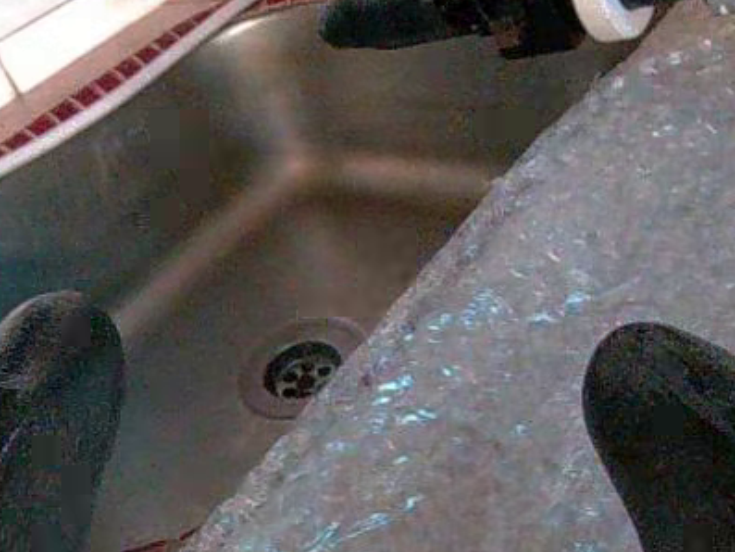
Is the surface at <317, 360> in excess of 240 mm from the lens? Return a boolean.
true
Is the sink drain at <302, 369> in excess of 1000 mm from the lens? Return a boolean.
false
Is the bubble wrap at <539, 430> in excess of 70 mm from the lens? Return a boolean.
true
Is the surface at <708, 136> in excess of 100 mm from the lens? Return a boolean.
true
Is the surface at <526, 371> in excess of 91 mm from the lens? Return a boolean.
true
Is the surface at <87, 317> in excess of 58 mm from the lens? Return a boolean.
true
